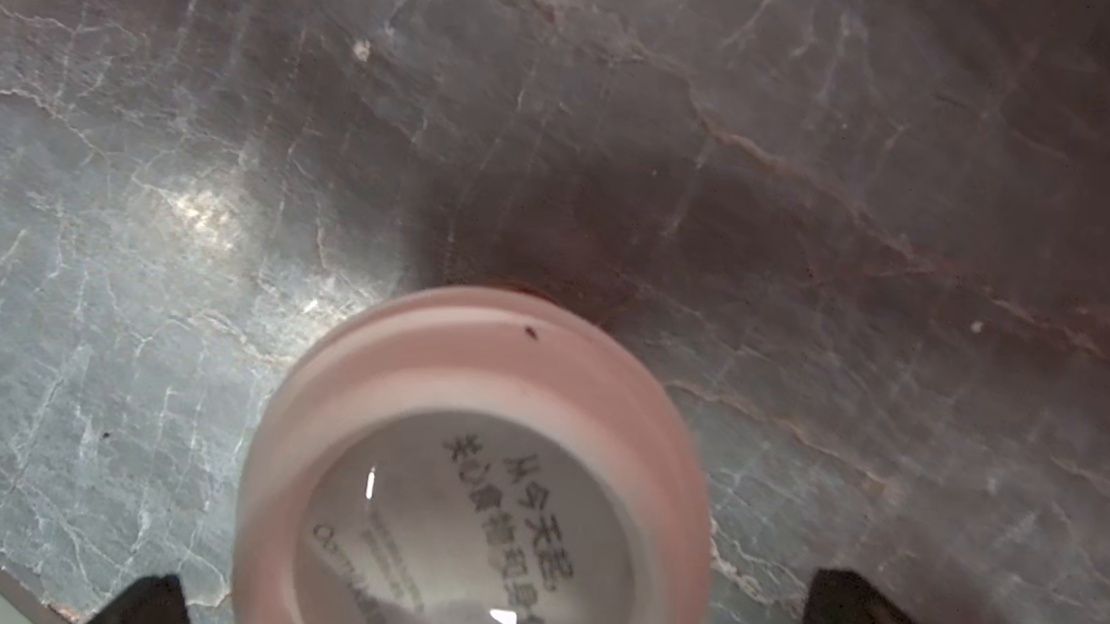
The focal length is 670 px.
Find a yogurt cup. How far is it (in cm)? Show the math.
Location: (473, 552)
Opposite edges: (236, 537), (708, 572)
Size in the image = sqrt((708 - 236)^2 + (572 - 537)^2) = 473 px
Physical size ≈ 6.6 cm
Depth = focal length * physical size / size in the image = 670 * 6.6 / 473 = 9.3 cm
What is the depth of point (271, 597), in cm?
9.5
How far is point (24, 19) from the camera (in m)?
0.165
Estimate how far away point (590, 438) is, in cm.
8.6
